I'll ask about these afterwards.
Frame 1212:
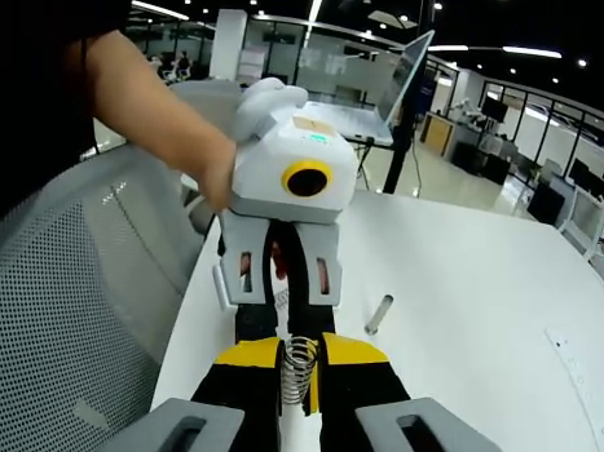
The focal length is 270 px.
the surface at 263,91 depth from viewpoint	15 cm.
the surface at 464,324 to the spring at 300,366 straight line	32 cm.
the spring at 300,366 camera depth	12 cm.
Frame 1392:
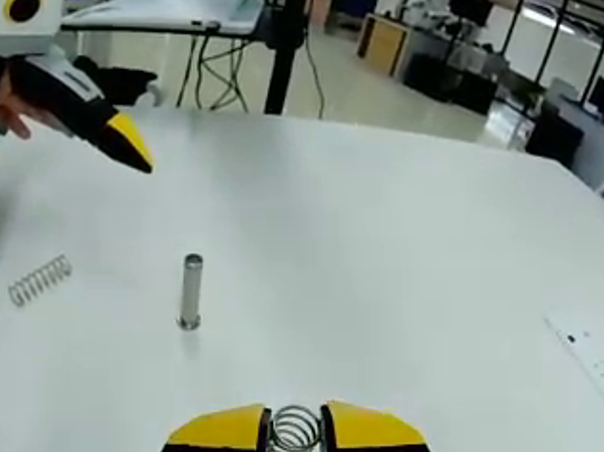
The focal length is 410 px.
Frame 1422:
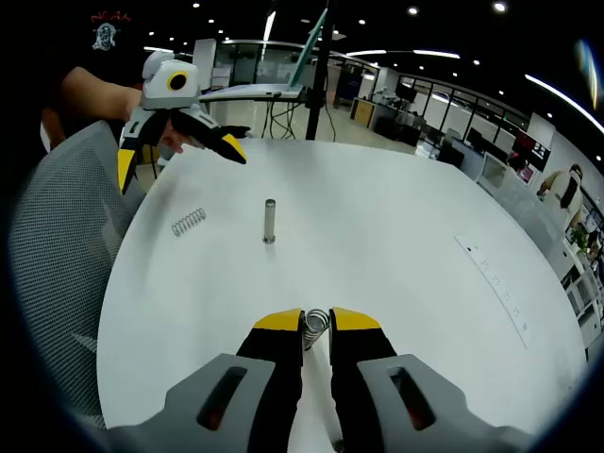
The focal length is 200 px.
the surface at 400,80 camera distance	499 cm.
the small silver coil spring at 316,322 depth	11 cm.
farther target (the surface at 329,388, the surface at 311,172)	The surface at 311,172.
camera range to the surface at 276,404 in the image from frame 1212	6 cm.
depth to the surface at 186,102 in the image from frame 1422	20 cm.
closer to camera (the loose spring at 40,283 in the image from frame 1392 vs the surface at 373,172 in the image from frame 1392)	The loose spring at 40,283 in the image from frame 1392.
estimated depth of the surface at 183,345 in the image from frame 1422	12 cm.
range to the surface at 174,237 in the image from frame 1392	33 cm.
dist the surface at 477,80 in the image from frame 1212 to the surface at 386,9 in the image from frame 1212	280 cm.
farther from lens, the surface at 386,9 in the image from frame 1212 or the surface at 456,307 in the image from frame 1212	The surface at 386,9 in the image from frame 1212.
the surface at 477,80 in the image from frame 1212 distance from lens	482 cm.
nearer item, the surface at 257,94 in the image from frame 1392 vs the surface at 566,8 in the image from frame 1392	The surface at 257,94 in the image from frame 1392.
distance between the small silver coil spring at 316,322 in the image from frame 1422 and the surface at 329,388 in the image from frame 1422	8 cm.
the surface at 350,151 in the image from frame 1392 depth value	59 cm.
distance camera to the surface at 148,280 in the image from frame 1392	28 cm.
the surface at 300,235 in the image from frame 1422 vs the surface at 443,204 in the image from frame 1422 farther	The surface at 443,204 in the image from frame 1422.
